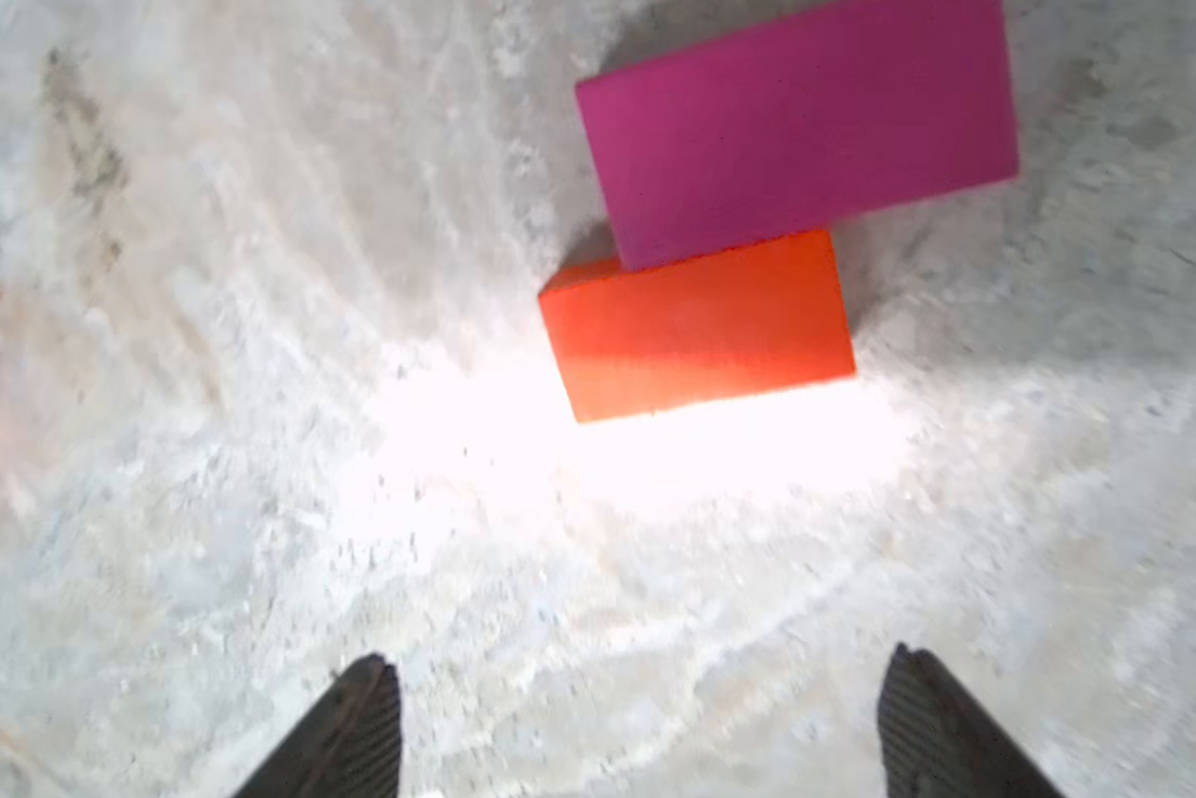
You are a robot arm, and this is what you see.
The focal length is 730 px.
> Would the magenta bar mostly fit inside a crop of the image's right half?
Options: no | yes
yes
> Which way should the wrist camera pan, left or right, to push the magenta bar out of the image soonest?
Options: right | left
left
